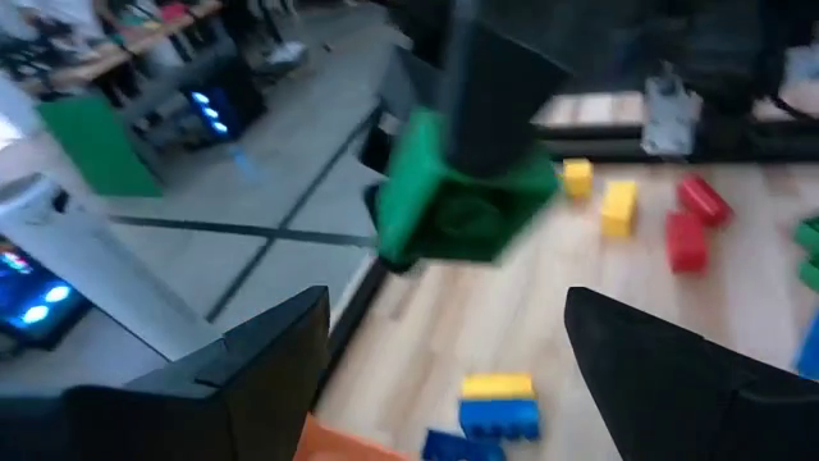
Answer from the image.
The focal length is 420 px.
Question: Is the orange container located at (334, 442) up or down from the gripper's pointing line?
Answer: down

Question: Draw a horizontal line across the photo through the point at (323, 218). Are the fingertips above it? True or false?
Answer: false

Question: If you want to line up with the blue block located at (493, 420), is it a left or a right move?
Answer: right

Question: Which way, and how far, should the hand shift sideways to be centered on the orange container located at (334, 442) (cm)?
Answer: left 7.9

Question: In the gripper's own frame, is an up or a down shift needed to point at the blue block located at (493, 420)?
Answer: down

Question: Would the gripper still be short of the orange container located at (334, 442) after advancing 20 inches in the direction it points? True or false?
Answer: false

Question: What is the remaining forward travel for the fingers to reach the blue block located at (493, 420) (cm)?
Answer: 16.9

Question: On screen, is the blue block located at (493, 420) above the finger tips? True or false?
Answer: false

